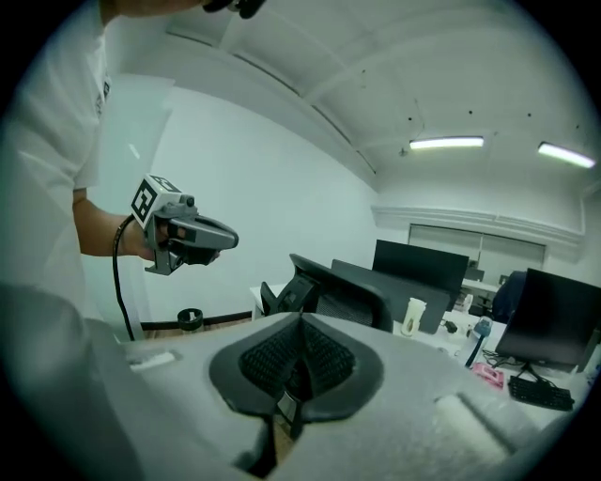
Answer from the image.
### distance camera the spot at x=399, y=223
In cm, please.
The camera is 357.6 centimeters from the spot at x=399, y=223.

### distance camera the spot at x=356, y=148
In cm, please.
The camera is 300.9 centimeters from the spot at x=356, y=148.

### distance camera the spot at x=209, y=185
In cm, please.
The camera is 127.7 centimeters from the spot at x=209, y=185.

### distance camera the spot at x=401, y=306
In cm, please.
The camera is 77.3 centimeters from the spot at x=401, y=306.

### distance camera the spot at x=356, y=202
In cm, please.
The camera is 309.3 centimeters from the spot at x=356, y=202.

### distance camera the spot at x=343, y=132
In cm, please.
The camera is 273.8 centimeters from the spot at x=343, y=132.

